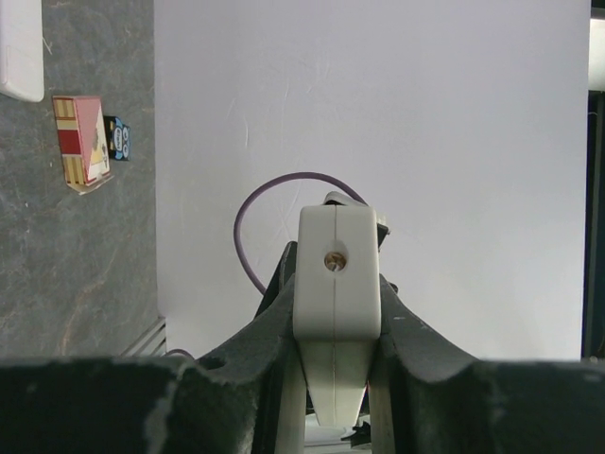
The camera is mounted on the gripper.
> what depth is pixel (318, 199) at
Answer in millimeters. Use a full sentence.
In camera coordinates, pixel (318, 199) has a depth of 840 millimeters.
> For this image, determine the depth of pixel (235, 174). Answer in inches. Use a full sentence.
Seen from the camera, pixel (235, 174) lies at a depth of 32.5 inches.
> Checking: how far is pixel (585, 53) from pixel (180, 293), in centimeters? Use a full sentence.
Pixel (180, 293) lies at a distance from pixel (585, 53) of about 99.4 centimeters.
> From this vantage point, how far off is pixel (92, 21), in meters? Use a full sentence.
The camera is separated from pixel (92, 21) by 0.519 meters.
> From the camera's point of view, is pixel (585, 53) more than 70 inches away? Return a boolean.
false
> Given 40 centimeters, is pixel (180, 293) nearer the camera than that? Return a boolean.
false
